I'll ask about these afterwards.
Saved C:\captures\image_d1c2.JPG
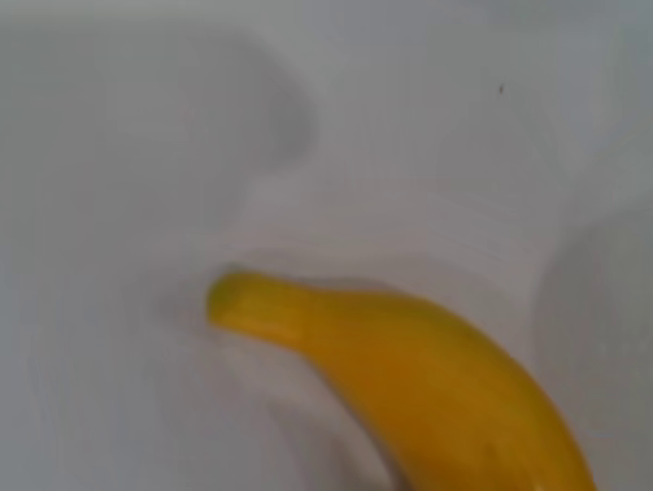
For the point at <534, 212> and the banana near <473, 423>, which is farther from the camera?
the point at <534, 212>

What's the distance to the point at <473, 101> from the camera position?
214 mm

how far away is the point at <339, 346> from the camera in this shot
181 mm

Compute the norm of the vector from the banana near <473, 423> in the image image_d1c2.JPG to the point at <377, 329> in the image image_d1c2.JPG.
29 mm

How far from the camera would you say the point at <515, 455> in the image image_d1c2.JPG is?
172 mm

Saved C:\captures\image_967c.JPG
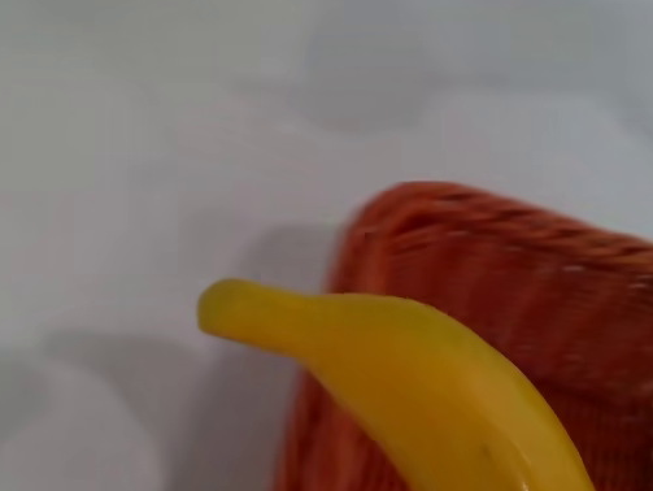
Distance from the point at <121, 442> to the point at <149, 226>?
95 mm

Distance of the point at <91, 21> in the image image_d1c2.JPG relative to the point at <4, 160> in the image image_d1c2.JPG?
40 mm

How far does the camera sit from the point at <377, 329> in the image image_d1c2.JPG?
180 mm

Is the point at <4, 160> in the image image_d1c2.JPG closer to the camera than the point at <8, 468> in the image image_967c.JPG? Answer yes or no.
yes

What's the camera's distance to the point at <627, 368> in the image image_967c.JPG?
337 mm

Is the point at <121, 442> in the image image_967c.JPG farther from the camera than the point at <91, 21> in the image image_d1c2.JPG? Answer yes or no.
yes

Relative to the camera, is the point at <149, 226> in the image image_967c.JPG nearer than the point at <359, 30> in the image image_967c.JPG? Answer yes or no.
yes

